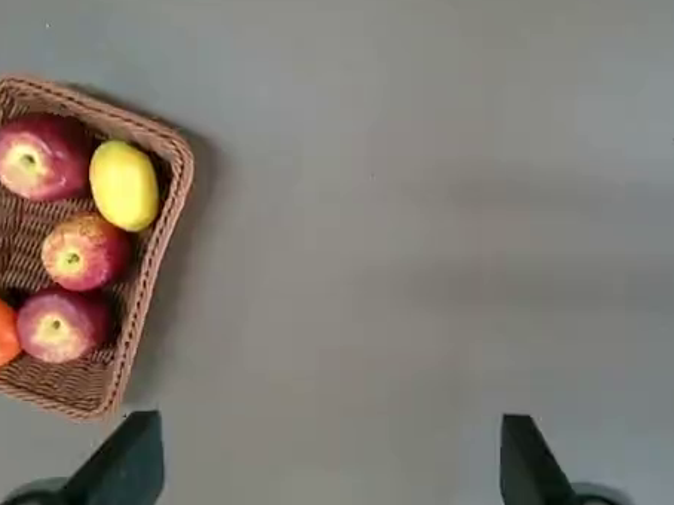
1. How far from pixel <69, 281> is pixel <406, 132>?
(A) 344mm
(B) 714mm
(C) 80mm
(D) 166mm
A
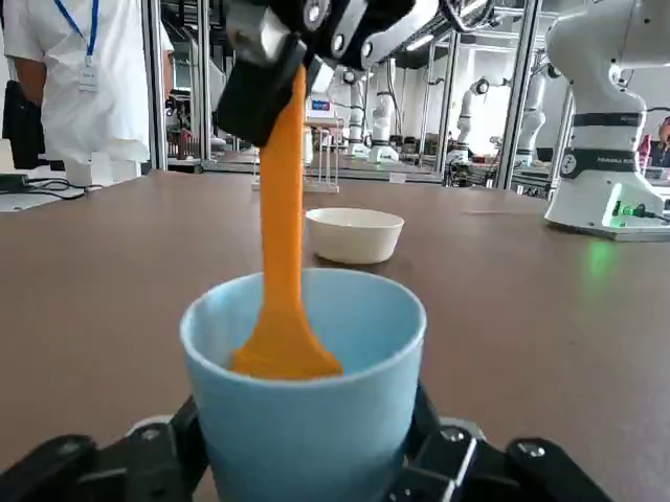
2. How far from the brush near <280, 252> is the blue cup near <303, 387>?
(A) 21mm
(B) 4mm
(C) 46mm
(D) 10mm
C
